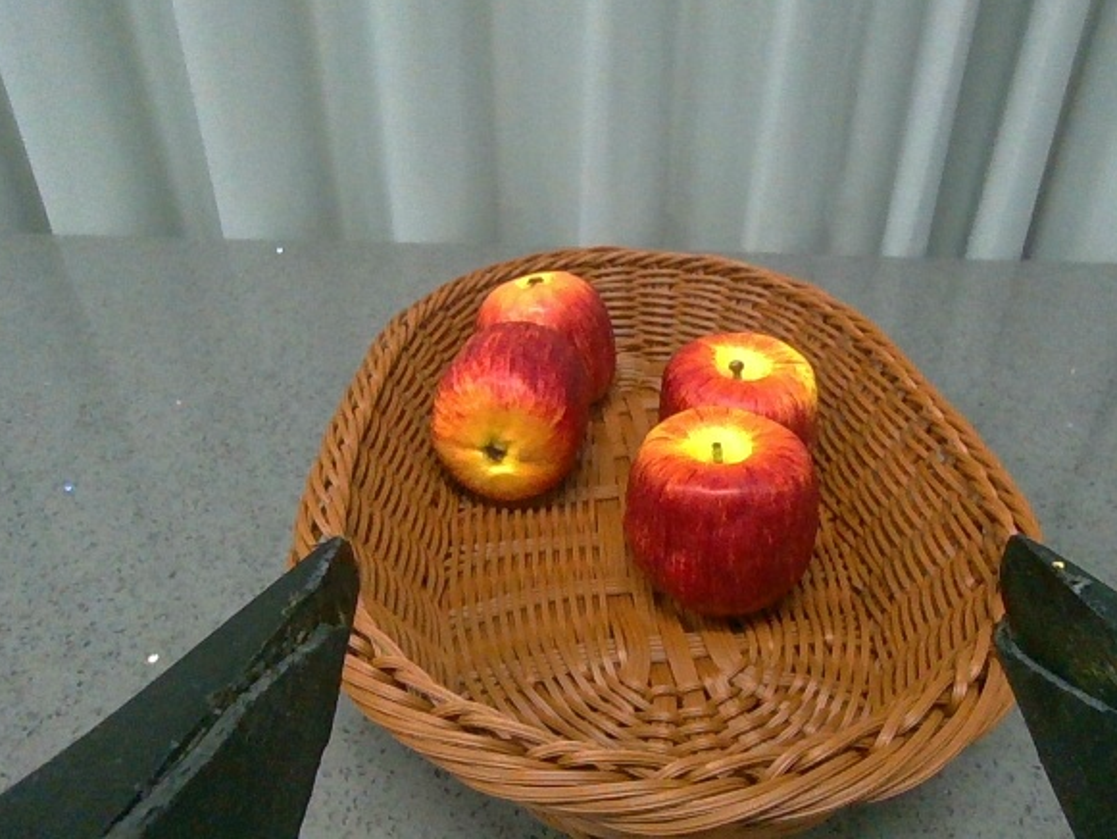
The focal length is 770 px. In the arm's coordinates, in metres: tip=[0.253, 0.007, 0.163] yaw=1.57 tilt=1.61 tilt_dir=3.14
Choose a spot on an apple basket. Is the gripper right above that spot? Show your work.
Apple basket: pixel (518, 655)
Spot straight below the gripper: below the picture
Gap right in the picture ≈ -0.032 m
Gap up in the picture ≈ 0.106 m
Picture right, in the arm's axes = (cos(yaw), sin(yaw)) = (cos(1.57), sin(1.57)) = (0.001, 1.000)
Picture up, in the arm's axes = (-sin(yaw), cos(yaw)) = (-1.000, 0.001)
Move = gap right × picture right + gap up × picture up = -0.032 × (0.001, 1.000) + 0.106 × (-1.000, 0.001) = (-0.106, -0.032) m
Goal = tip + move = (0.253, 0.007) + (-0.106, -0.032) = (0.147, -0.025) m
Distance to move = √((-0.106)² + (-0.032)²) = 0.111 m
Lined up (within 0.02 m)? 0.111 ≥ 0.02, so no
